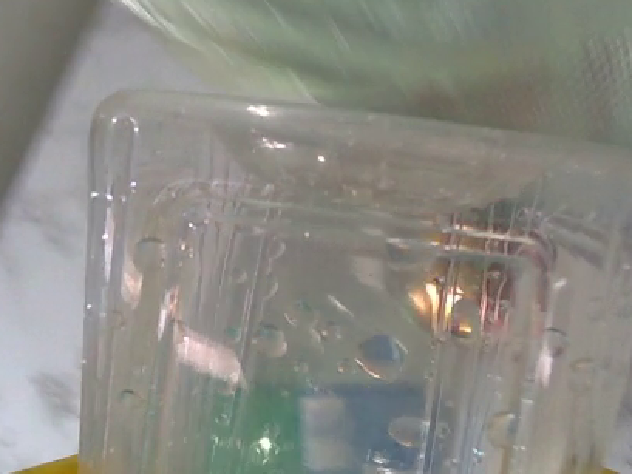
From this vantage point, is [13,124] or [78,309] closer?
[78,309]

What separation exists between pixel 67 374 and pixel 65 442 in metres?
0.05

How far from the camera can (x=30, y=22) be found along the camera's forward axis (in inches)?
26.45

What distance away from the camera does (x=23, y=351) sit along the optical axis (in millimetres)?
522

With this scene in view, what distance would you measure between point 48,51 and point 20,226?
0.23 m

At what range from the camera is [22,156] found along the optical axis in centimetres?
69.2

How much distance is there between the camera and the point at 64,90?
643mm

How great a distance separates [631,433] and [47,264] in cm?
47.9

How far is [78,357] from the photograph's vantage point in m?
0.48

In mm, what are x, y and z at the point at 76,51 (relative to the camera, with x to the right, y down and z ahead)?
(-262, -203, 658)

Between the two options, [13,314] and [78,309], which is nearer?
[78,309]

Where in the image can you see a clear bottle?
(370,408)

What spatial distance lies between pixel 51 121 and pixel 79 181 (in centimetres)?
11.0

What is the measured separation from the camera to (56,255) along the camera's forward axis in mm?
546

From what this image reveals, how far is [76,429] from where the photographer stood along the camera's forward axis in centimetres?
45.7

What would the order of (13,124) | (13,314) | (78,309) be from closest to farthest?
(78,309) → (13,314) → (13,124)

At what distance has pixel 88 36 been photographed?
65.7cm

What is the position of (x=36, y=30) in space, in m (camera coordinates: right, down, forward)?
(-0.317, -0.235, 0.679)
